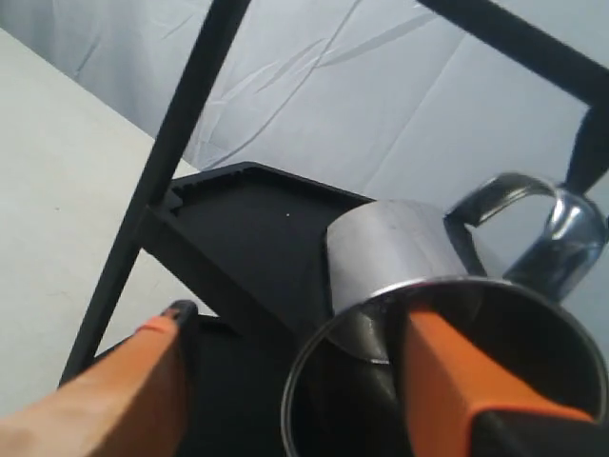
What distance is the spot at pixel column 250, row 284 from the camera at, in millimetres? The spot at pixel column 250, row 284 sits about 221 millimetres away.
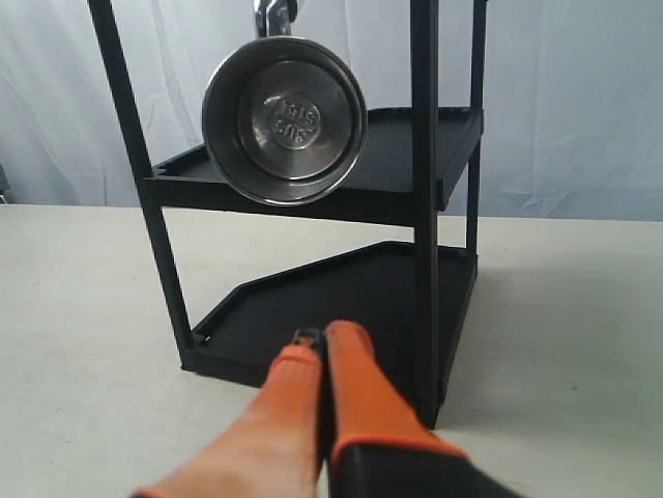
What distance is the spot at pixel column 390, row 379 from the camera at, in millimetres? The spot at pixel column 390, row 379 sits about 400 millimetres away.
